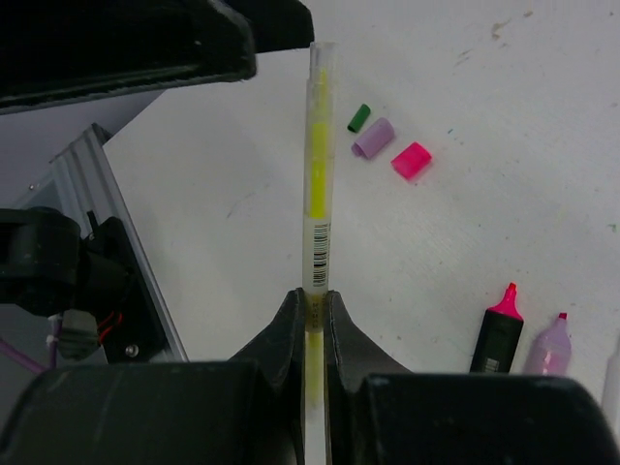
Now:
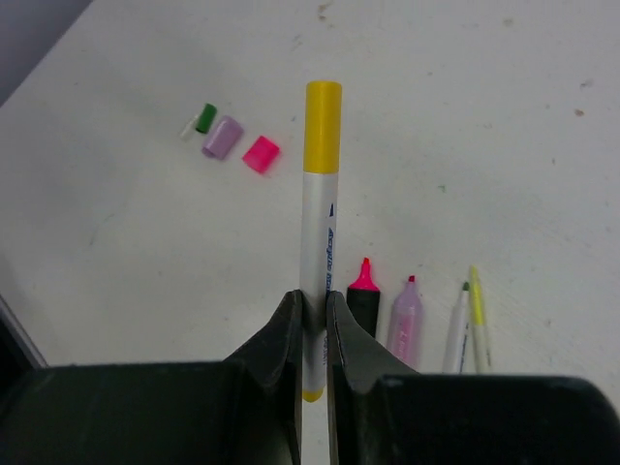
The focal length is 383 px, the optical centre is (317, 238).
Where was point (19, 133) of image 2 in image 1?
[183, 109]
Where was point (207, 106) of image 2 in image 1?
[363, 106]
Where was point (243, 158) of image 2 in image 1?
[392, 161]
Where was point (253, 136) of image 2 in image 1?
[406, 141]
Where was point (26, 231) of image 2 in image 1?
[174, 194]
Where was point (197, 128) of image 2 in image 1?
[349, 126]
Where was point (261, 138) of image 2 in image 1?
[414, 144]
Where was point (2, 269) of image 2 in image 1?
[147, 225]
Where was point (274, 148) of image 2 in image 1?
[426, 157]
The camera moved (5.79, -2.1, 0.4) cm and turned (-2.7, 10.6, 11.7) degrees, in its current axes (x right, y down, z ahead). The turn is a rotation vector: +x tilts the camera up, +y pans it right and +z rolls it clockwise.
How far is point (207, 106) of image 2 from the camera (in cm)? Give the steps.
In image 1: (363, 106)
Lens distortion: small
Corrected for the turn = (363, 106) rotated by (2.7, -10.6, -11.7) degrees = (262, 86)
Shift in x = 262 - 207 = 55 px
Pixels from centre = 262 - 317 = -55 px
Depth = (focal length * move right - pixels from centre * move ahead) / shift = (383 * 5.79 - (-55) * 0.4) / 55 = (2217.57 - (-22)) / 55 = 2239.57 / 55 = 40.7 cm
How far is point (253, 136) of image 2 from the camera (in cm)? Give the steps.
In image 1: (406, 141)
Lens distortion: small
Corrected for the turn = (406, 141) rotated by (2.7, -10.6, -11.7) degrees = (312, 115)
Shift in x = 312 - 253 = 59 px
Pixels from centre = 312 - 317 = -5 px
Depth = (focal length * move right - pixels from centre * move ahead) / shift = (383 * 5.79 - (-5) * 0.4) / 59 = (2217.57 - (-2)) / 59 = 2219.57 / 59 = 37.6 cm
